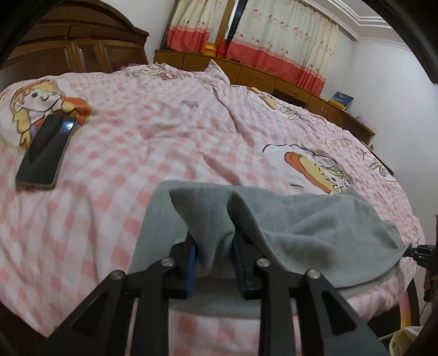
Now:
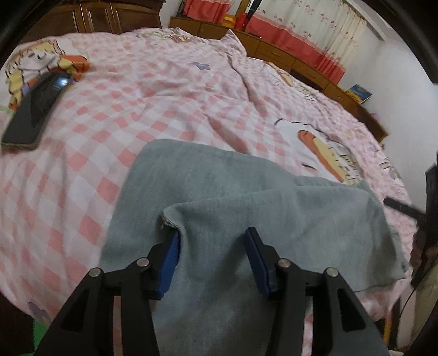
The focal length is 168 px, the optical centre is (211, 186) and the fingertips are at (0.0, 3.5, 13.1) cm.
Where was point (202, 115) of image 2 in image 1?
[198, 154]
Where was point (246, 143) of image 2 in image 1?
[238, 175]
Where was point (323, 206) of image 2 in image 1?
[310, 217]
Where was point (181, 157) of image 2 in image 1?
[188, 194]
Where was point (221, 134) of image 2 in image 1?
[216, 169]
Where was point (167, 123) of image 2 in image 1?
[170, 165]
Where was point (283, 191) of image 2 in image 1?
[272, 211]
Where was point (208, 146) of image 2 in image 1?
[208, 183]
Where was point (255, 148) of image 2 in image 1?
[246, 178]
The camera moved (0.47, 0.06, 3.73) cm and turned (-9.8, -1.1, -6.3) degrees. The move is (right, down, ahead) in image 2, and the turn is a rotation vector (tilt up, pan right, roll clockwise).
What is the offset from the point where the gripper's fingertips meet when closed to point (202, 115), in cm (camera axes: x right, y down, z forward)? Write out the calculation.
Same point in image 1: (198, 154)
Lens distortion: small
Corrected for the turn = (198, 154) rotated by (9.8, 1.1, 6.3) degrees = (206, 122)
Parallax in y = 122 - 115 = 7 px, too small to triangulate
Depth by eye ≈ 22.8 cm
Right of the camera ≈ -1.4 cm
Down from the camera ≈ -10.3 cm
From the fingertips = (right, down, depth) - fingertips = (-1.4, -10.3, 22.8) - (0.0, 3.5, 13.1) = (-1.4, -13.8, 9.7) cm
Is that point where the fingertips would close? no
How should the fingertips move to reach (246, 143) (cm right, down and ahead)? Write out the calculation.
Same point in image 1: (238, 175)
Lens distortion: small
Corrected for the turn = (238, 175) rotated by (9.8, 1.1, 6.3) degrees = (245, 149)
Parallax in y = 149 - 143 = 6 px, too small to triangulate
Depth by eye ≈ 20.7 cm
Right of the camera ≈ 4.4 cm
Down from the camera ≈ -5.6 cm
From the fingertips = (right, down, depth) - fingertips = (4.4, -5.6, 20.7) - (0.0, 3.5, 13.1) = (4.4, -9.1, 7.6) cm
Is that point where the fingertips would close? no
